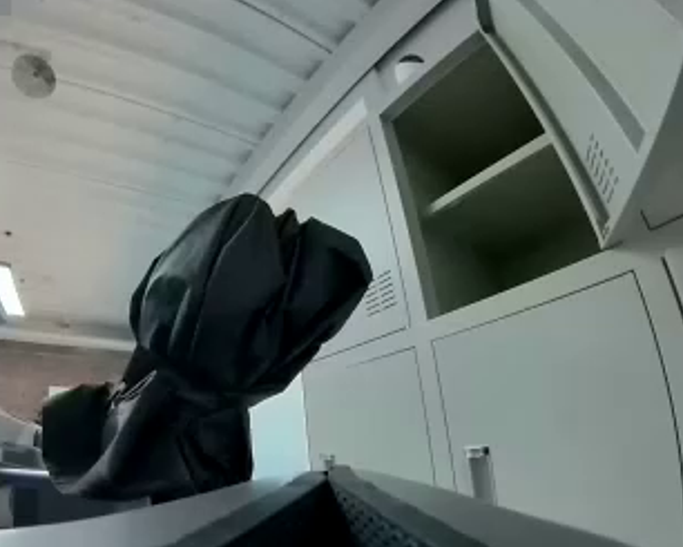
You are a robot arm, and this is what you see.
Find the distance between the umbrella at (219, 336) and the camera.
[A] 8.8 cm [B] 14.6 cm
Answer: [B]
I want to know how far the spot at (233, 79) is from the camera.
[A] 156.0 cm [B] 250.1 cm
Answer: [A]
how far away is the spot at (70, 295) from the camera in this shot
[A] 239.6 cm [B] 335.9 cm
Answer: [B]
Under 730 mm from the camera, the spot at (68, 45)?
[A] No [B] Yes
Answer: [A]
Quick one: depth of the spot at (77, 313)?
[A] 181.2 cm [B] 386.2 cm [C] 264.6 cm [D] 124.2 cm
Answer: [B]
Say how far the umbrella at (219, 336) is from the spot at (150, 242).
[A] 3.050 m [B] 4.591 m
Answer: [A]
